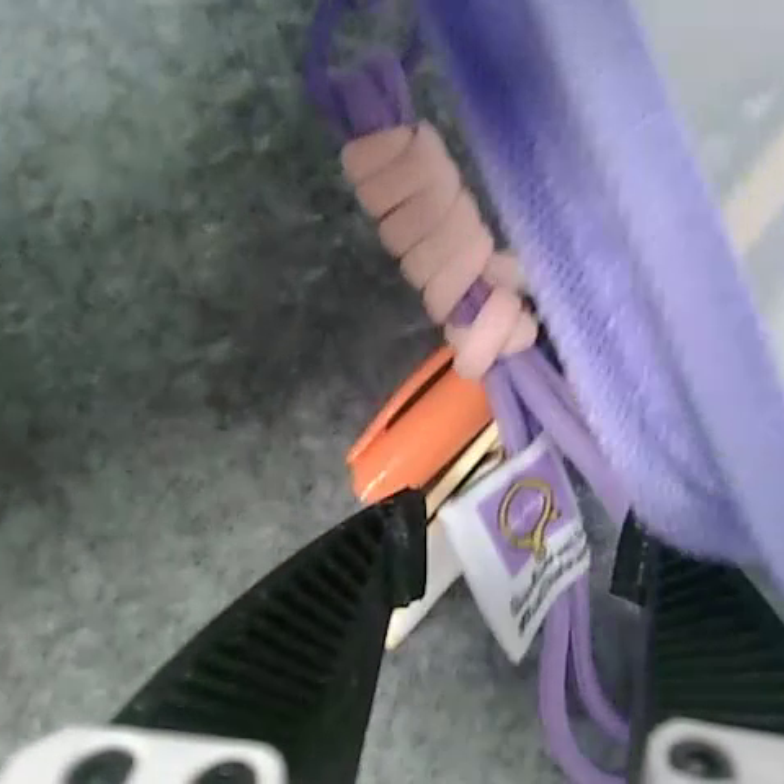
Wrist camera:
- The length of the pink wrap at <432, 221> is what (centimetres)? A rough figure will do. Number only.
= 4
- Distance of the small tag at <521, 538> from the lens (centimetres)? A rough figure will do. Number only.
= 13
- How far off is the pink wrap at <432, 221> from whoever took this picture (centimetres)? A rough figure will do. Number only.
= 13
